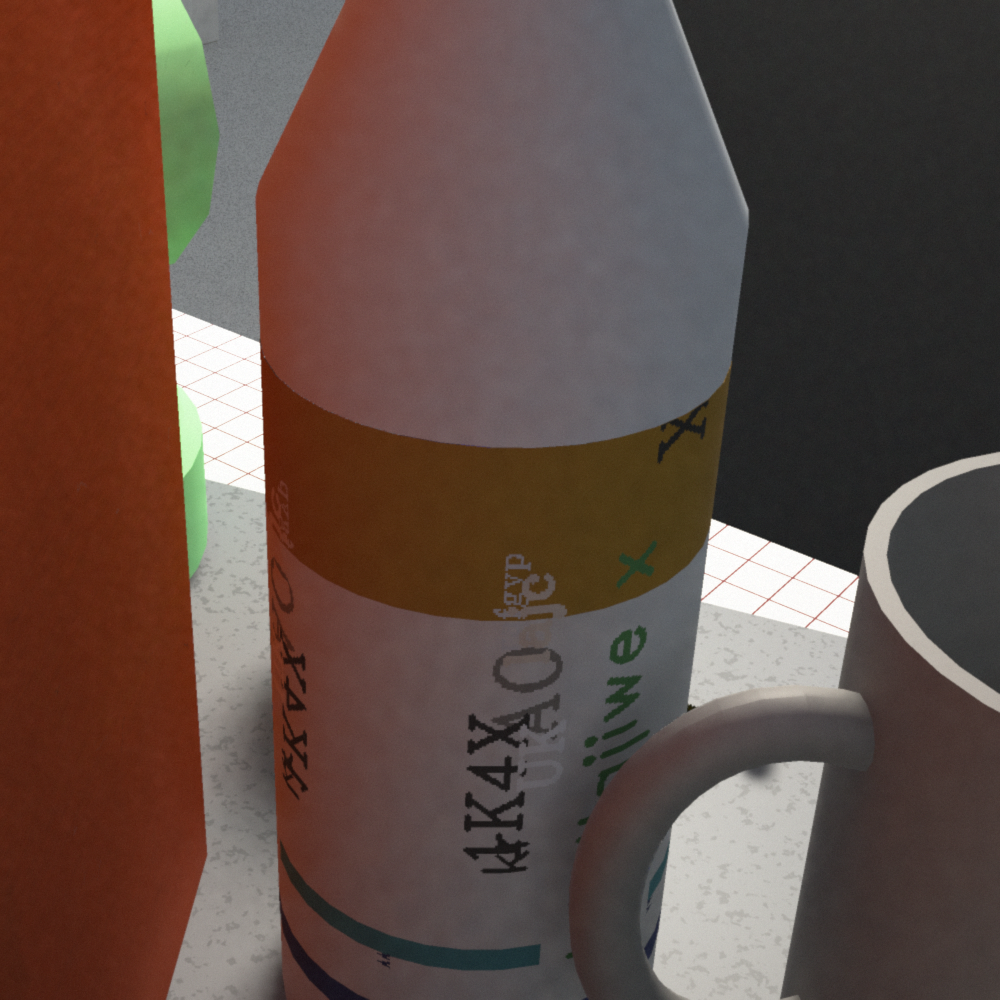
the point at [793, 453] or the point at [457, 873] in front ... The point at [457, 873]
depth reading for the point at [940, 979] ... 8.1 inches
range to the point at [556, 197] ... 7.2 inches
